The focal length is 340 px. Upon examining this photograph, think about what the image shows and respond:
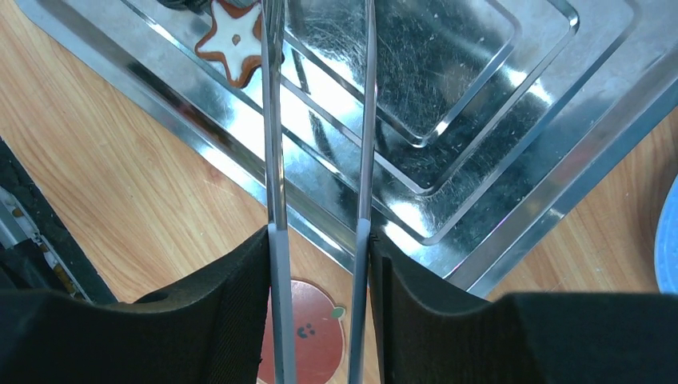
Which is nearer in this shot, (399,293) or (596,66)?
(399,293)

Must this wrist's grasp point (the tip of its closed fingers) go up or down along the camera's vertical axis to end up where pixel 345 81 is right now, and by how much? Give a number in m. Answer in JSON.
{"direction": "up", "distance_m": 0.084}

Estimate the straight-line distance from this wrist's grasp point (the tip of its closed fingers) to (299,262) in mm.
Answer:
86

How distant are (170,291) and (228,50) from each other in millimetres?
157

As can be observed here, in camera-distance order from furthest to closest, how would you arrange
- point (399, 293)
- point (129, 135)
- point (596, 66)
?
point (129, 135) → point (596, 66) → point (399, 293)

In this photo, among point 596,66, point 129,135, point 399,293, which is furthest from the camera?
point 129,135

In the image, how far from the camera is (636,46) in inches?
7.39

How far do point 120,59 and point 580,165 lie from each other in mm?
277

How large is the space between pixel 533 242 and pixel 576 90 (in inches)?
3.56

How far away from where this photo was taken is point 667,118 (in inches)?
7.64

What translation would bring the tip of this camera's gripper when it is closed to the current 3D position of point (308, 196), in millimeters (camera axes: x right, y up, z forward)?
(-11, 15, 68)

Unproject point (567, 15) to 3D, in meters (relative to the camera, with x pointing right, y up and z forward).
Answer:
(0.128, 0.096, 0.188)

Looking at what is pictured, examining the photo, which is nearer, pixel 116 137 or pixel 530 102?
pixel 530 102

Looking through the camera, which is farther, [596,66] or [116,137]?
[116,137]

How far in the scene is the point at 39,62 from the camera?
21.6 cm

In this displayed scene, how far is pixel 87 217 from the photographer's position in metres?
0.233

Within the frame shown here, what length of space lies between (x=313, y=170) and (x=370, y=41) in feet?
0.271

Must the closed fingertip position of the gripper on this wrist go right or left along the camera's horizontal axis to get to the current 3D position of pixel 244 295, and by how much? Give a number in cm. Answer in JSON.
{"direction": "left", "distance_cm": 2.0}

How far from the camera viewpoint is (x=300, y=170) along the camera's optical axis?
0.215 metres

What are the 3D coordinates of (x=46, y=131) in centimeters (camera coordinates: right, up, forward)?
(-19.0, 3.8, 22.4)

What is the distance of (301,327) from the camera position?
236mm

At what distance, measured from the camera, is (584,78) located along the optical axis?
0.193 metres

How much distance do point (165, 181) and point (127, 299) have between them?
93 mm

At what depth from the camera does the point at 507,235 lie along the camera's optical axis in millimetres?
206

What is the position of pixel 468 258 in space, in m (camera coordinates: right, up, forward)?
(0.083, -0.043, 0.215)

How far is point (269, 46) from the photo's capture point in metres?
0.194

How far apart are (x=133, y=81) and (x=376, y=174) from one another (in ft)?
0.511
